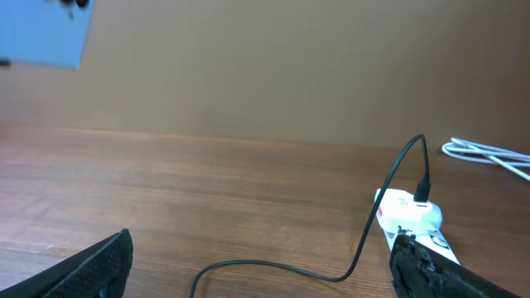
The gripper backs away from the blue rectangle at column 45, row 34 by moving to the right.
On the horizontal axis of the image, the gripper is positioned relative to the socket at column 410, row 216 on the left.
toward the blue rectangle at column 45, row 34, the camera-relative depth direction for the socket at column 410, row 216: closer
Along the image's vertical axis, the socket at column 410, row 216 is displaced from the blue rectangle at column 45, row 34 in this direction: down.
